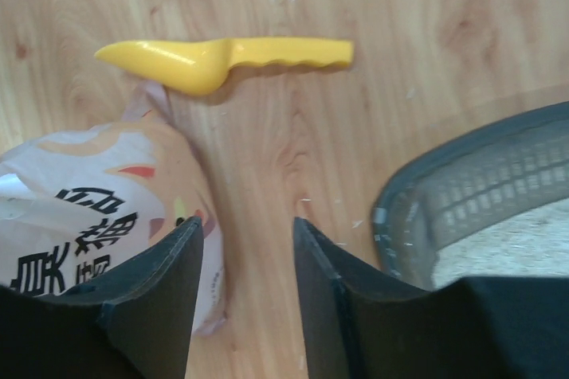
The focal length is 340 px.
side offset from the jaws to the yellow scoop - left: 4.6 cm
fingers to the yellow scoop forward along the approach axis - 18.2 cm
